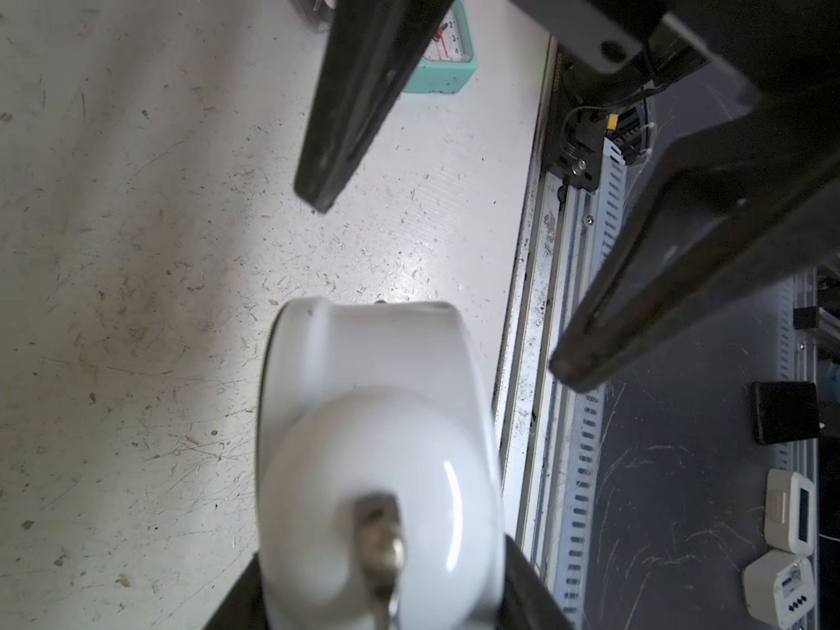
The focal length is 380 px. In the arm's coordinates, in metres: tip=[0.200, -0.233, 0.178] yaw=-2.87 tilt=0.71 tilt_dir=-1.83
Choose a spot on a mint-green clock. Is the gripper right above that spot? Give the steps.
Mint-green clock: pixel (450, 62)
Spot straight below the gripper: (390, 553)
Gap right in the picture: about 0.108 m
Gap up in the picture: about 0.273 m
Picture right, in the arm's axes = (cos(yaw), sin(yaw)) = (cos(-2.87), sin(-2.87)) = (-0.963, -0.268)
Picture up, in the arm's axes = (-sin(yaw), cos(yaw)) = (0.268, -0.963)
Move = gap right * picture right + gap up * picture up = 0.108 * (-0.963, -0.268) + 0.273 * (0.268, -0.963) = (-0.031, -0.292) m
Target = tip + move = (0.200, -0.233) + (-0.031, -0.292) = (0.169, -0.525) m
Distance to move = sqrt((-0.031)^2 + (-0.292)^2) = 0.294 m
Lined up (within 0.02 m)? 0.294 >= 0.02, so no
